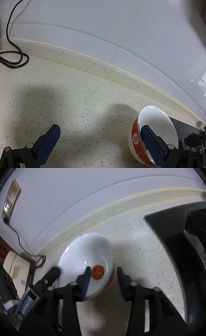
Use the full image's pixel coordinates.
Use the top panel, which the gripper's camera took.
[INFO] the speckled countertop at [78, 102] or pixel [113, 81] nearer camera: the speckled countertop at [78, 102]
[INFO] pixel [59, 116] or pixel [115, 71] nearer camera: pixel [59, 116]
[INFO] pixel [39, 161] or pixel [137, 25] nearer camera: pixel [39, 161]
[INFO] pixel [105, 91] or pixel [58, 151] nearer camera: pixel [58, 151]
